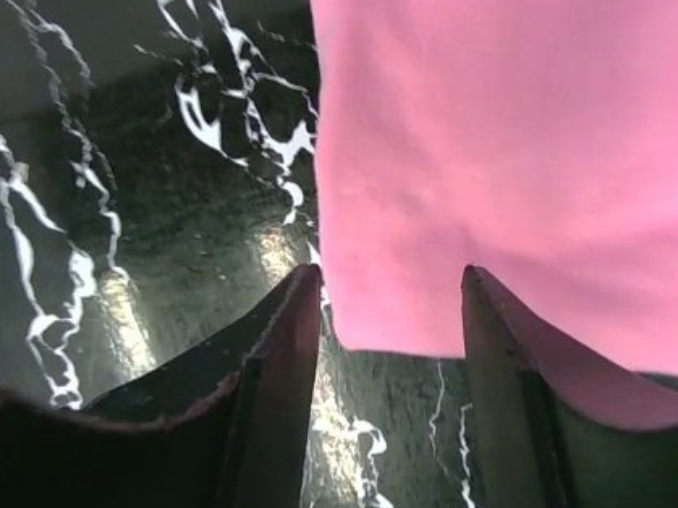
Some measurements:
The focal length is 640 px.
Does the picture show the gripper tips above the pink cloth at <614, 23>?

No

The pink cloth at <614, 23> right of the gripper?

Yes

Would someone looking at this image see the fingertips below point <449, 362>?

No

